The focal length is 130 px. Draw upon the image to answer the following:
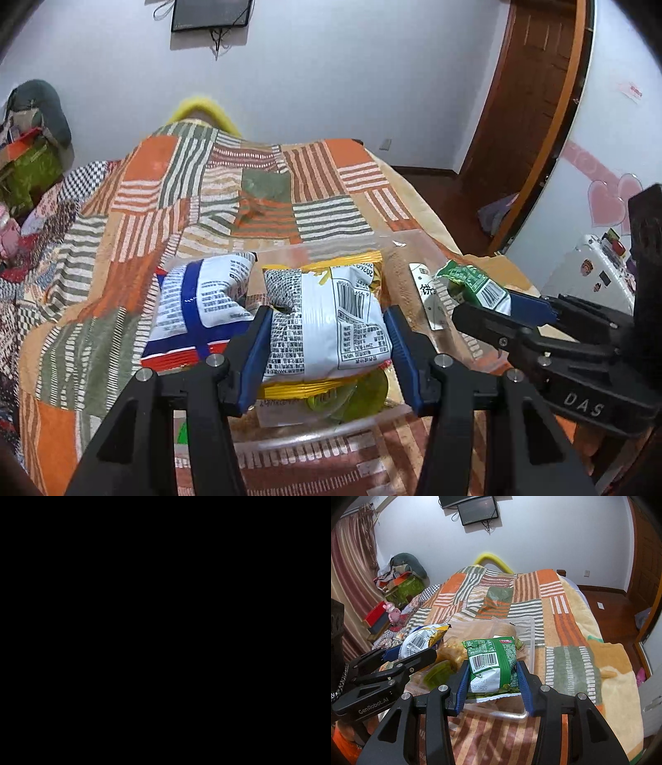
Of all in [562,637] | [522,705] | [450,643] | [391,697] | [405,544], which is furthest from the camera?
[405,544]

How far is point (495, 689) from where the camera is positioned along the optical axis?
0.335 feet

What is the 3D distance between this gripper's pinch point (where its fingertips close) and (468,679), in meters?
0.036

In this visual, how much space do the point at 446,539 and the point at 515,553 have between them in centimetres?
81.6

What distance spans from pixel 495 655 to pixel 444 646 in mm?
127

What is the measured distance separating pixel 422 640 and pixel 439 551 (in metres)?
1.606

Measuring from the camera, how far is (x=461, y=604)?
1.731 ft

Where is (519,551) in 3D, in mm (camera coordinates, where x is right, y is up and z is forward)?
(304, 902, 1187)

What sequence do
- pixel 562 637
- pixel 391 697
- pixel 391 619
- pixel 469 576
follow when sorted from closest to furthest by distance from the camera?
pixel 391 697 < pixel 562 637 < pixel 469 576 < pixel 391 619

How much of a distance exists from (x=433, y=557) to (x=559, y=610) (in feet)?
5.290

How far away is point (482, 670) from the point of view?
102mm

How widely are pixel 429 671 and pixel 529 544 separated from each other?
1.474 metres

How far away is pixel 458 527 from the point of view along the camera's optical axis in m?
1.024

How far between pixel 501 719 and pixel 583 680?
139mm

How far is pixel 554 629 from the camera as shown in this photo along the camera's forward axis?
30.3 cm

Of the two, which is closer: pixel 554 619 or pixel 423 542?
pixel 554 619

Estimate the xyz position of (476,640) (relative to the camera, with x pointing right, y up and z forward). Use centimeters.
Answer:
(-1.5, -0.7, 12.0)

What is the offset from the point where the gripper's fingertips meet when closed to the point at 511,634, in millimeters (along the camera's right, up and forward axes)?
(25, 34, 51)

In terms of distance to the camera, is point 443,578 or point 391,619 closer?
point 391,619

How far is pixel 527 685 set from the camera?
0.082m

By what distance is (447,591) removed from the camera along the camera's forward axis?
0.643m

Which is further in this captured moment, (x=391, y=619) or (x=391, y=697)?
(x=391, y=619)

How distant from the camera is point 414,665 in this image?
0.343 ft

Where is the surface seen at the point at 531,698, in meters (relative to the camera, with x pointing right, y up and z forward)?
(0.024, -0.041, 0.070)

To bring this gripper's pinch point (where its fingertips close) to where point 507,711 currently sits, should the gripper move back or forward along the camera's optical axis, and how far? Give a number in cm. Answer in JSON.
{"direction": "forward", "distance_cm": 3.7}

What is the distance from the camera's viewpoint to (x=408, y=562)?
120.6 cm

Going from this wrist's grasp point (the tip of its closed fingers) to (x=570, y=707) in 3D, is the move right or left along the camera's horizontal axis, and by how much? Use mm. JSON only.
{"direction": "right", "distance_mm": 48}
